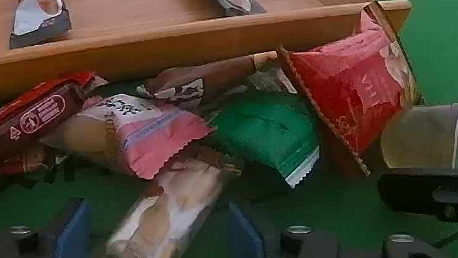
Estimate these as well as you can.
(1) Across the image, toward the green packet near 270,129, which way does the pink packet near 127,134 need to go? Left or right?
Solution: right
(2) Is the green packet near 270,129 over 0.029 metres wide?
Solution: yes
